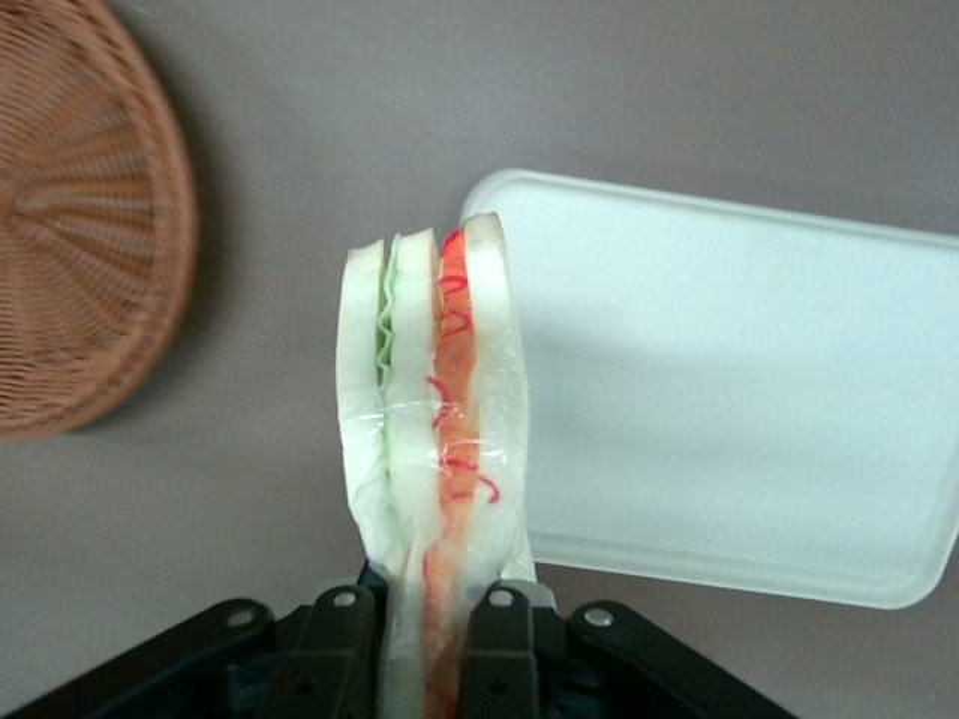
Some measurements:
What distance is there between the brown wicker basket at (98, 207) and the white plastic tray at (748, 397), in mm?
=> Around 440 millimetres.
